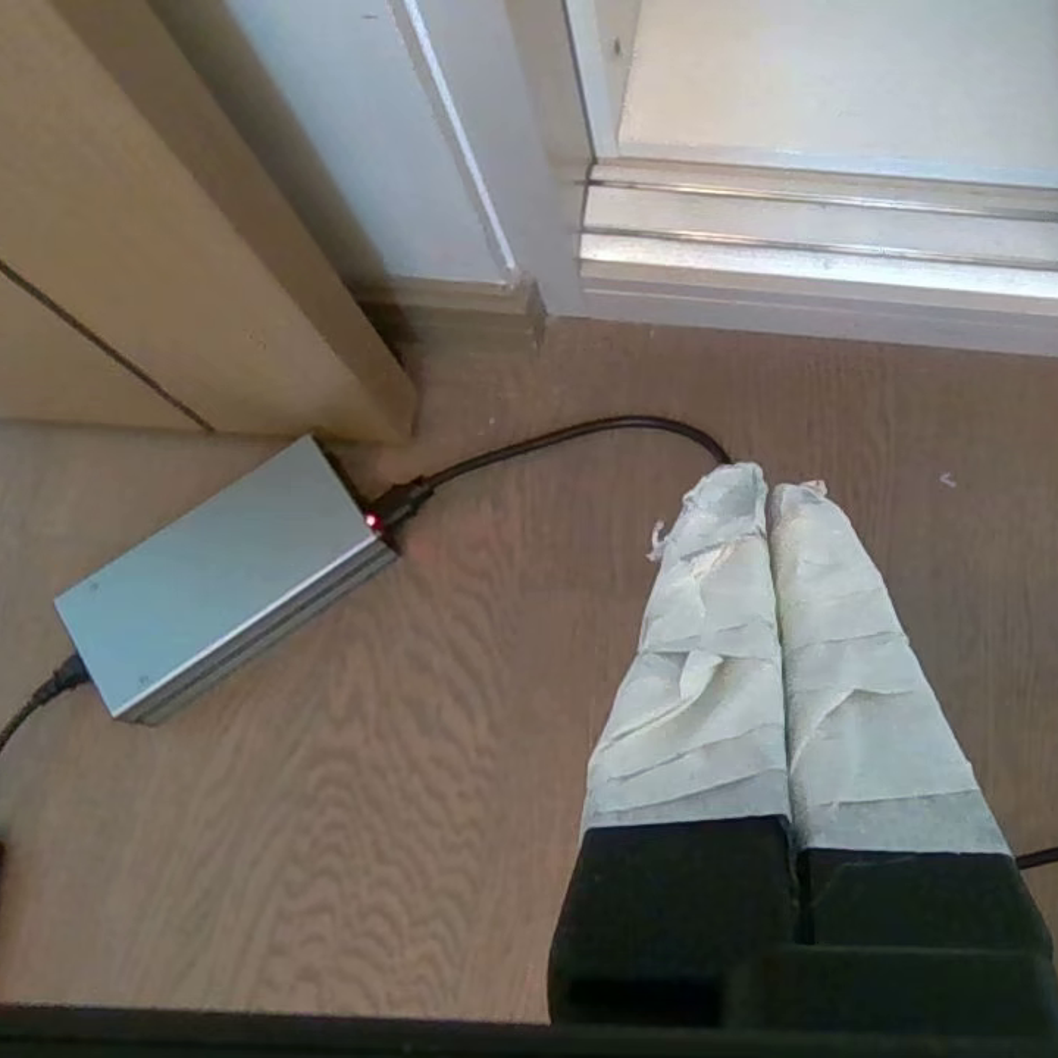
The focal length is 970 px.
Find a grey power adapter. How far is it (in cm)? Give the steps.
Location: (250, 563)
Edge pixels: (89, 672), (352, 497)
Apparent span = √((352 − 89)² + (672 − 497)²) = 316 px
Real span ≈ 20.9 cm
Depth = focal length × real span / apparent span = 970 × 20.9 / 316 = 64.2 cm
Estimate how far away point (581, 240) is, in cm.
71.6
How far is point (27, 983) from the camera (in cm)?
64.1
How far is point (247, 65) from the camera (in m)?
0.514
